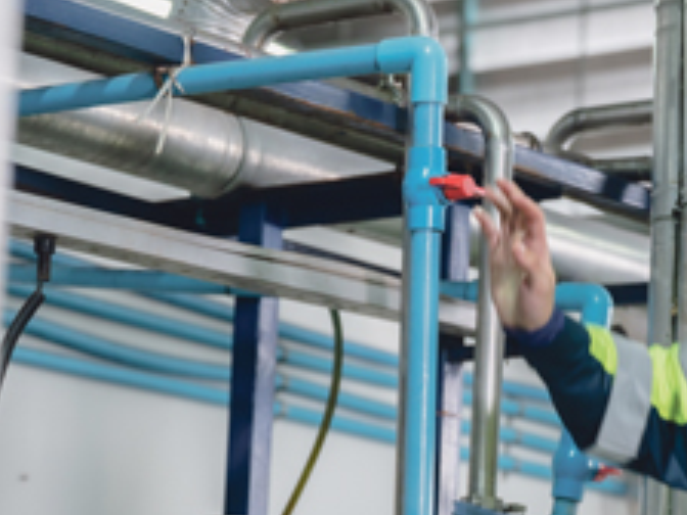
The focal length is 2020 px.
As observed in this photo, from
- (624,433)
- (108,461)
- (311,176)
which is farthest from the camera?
(108,461)

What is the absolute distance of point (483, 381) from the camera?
3243 millimetres

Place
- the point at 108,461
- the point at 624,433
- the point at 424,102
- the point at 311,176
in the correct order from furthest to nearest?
the point at 108,461 > the point at 311,176 > the point at 424,102 > the point at 624,433

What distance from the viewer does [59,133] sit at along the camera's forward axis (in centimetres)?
371

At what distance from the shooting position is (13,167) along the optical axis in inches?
164

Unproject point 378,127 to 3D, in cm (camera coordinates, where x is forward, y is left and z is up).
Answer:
(358, -6, 23)

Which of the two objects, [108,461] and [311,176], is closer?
[311,176]

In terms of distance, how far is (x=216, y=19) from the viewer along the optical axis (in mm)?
5057

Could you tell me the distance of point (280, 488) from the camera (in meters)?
5.86

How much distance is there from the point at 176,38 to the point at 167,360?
2269 mm

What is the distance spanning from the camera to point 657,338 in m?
3.22

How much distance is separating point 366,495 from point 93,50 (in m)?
2.96

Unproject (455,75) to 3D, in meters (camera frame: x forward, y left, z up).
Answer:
(7.81, -0.43, 0.70)

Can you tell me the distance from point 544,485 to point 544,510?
0.36 ft

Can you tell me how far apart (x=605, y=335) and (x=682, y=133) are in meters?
0.93

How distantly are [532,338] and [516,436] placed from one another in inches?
155

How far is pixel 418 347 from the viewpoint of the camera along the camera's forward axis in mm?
2897

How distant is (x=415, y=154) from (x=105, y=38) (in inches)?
21.4

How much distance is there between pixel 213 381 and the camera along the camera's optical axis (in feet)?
18.4

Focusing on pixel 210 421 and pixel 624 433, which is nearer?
pixel 624 433

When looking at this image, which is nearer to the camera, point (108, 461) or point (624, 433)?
point (624, 433)

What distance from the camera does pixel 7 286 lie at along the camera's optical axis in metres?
4.93

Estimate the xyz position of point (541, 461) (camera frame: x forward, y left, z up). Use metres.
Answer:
(6.47, -0.64, -0.66)
